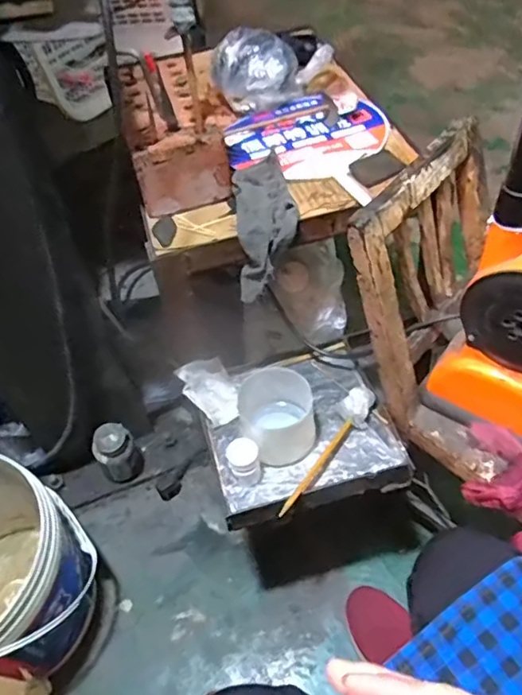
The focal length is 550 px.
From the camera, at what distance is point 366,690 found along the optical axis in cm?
22.0

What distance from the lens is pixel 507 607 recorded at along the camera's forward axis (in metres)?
0.363

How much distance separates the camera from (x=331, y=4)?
7.704ft

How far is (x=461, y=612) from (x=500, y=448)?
1.026 feet

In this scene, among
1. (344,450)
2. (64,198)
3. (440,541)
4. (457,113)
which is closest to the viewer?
(440,541)

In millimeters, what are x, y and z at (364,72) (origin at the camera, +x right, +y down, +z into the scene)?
(395, -1053, 2104)

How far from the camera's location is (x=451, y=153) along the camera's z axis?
62.6cm

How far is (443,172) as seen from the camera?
0.616 metres

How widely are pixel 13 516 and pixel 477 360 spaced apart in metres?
0.810

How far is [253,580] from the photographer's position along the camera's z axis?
861 mm

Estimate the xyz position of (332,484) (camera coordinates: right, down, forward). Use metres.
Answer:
(0.084, 0.161, 0.646)

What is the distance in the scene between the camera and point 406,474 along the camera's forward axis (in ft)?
2.145

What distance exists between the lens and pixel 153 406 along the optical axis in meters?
1.012

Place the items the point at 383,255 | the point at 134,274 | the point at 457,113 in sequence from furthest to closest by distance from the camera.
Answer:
the point at 457,113 → the point at 134,274 → the point at 383,255

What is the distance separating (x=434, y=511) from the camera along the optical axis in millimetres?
834

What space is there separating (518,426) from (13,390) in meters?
0.672

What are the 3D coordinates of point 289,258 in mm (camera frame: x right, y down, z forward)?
(41, -130, 795)

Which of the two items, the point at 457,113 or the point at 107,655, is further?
the point at 457,113

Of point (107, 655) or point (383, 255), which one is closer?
point (383, 255)

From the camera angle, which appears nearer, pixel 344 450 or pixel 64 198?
pixel 64 198

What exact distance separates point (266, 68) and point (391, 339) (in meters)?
0.435

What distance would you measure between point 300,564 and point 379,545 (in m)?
0.132

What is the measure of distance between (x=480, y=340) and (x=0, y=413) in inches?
26.41
